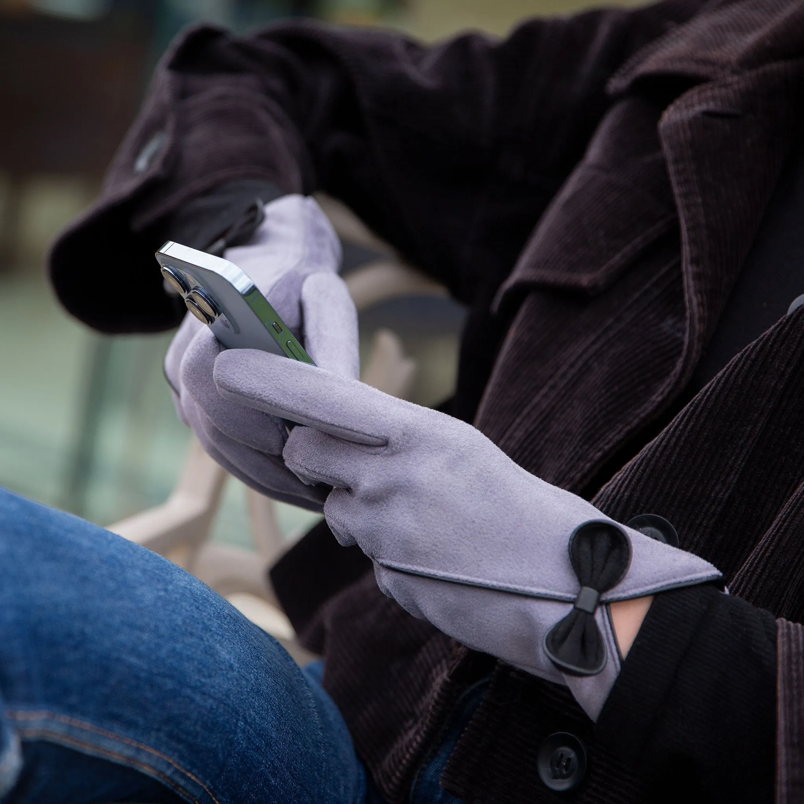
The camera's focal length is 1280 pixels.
[request] What's the real length of the black bow on glove at (594, 580), longest dimension?
[reply] Approx. 6.2 centimetres
[request] For my lab report, what is the width of the gray suede glove at (464, 523)?
[reply] Approx. 7.4 centimetres
[request] If I'm looking through this camera, how far away is the smartphone at (227, 302)?
[reply] Approx. 52.0 centimetres
